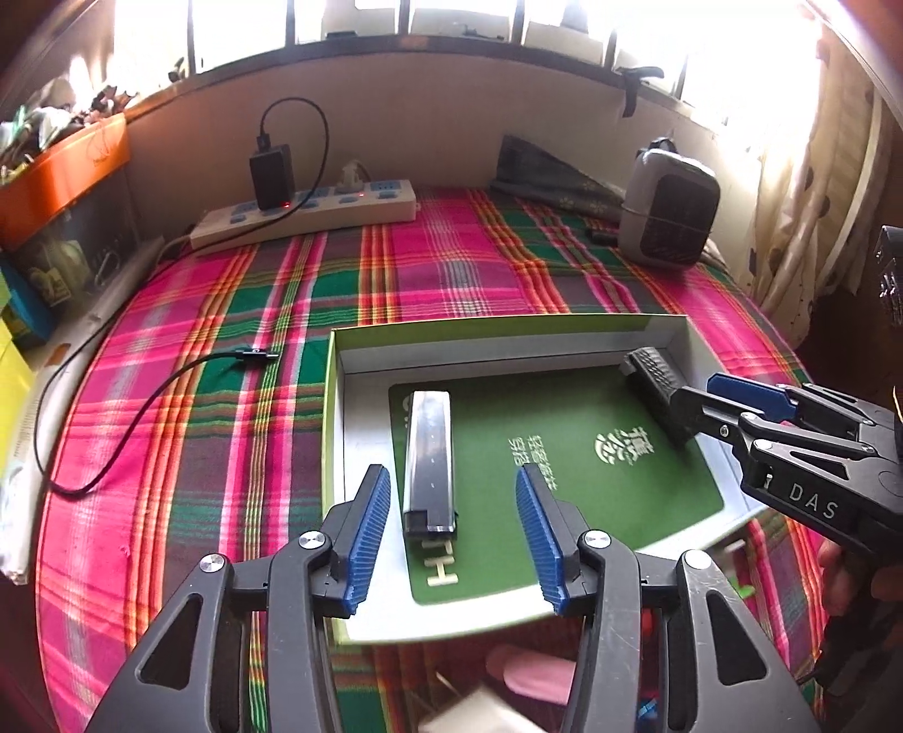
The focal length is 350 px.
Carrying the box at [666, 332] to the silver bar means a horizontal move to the left in the frame.
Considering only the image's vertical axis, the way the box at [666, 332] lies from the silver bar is up.
